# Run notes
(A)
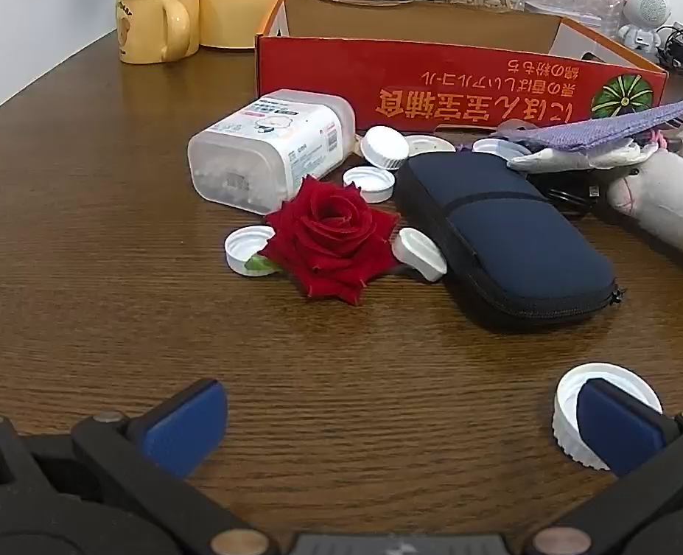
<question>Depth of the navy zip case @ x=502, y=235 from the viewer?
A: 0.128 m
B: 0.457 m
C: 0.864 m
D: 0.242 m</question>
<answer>D</answer>
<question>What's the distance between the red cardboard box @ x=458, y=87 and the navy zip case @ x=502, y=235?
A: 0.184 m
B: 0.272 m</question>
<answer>A</answer>
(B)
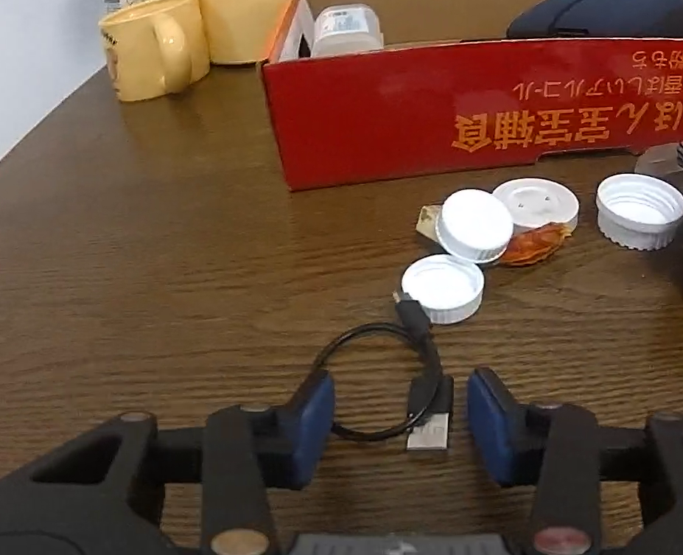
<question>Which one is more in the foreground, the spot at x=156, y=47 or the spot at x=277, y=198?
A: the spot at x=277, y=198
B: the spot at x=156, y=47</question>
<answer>A</answer>
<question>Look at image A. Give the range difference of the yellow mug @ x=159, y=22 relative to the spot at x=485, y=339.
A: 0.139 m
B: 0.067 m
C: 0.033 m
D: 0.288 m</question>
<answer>D</answer>
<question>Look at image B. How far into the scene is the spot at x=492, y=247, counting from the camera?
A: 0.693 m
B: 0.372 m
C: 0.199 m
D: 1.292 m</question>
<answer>C</answer>
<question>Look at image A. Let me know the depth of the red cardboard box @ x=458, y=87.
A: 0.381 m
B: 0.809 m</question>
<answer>A</answer>
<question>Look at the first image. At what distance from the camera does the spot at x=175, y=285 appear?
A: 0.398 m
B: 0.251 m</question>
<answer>B</answer>
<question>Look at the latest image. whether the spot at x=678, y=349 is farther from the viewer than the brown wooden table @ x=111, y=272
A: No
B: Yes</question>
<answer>A</answer>
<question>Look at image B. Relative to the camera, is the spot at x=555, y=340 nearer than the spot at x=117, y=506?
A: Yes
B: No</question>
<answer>B</answer>
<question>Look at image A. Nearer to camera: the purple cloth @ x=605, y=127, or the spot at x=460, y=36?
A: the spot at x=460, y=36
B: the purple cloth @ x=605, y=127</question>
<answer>B</answer>
